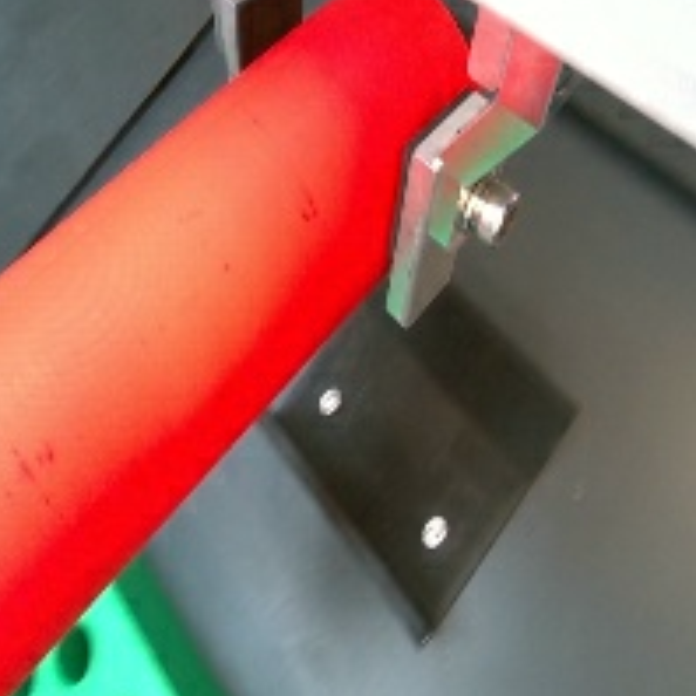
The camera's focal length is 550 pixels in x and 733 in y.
Input: What's nearer the camera in this picture, the spot at pixel (539,145) or the spot at pixel (43,546)? Answer in JSON.
Output: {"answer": "spot at pixel (43,546)"}
Input: How far away does the spot at pixel (135,96) sit from the point where this was shot in meters? Answer in JSON.
Output: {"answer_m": 0.387}
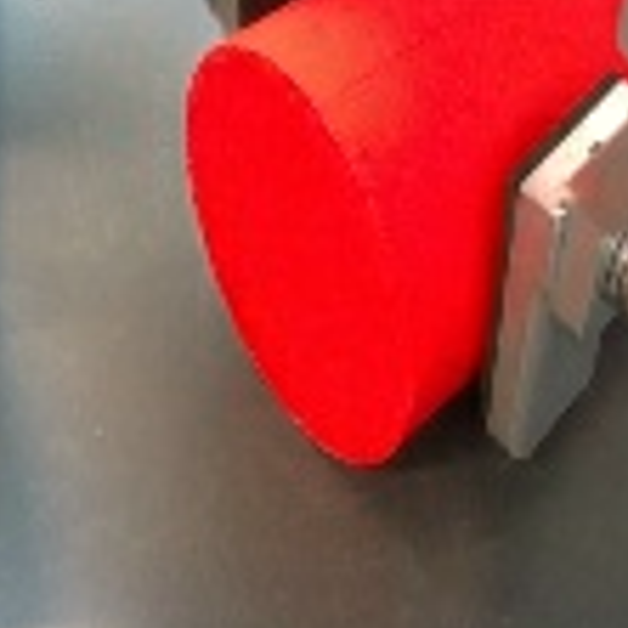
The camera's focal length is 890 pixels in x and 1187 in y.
Input: How far away does the spot at pixel (489,472) sit from the point where this was shot in meters? Answer in JSON.
Output: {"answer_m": 0.141}
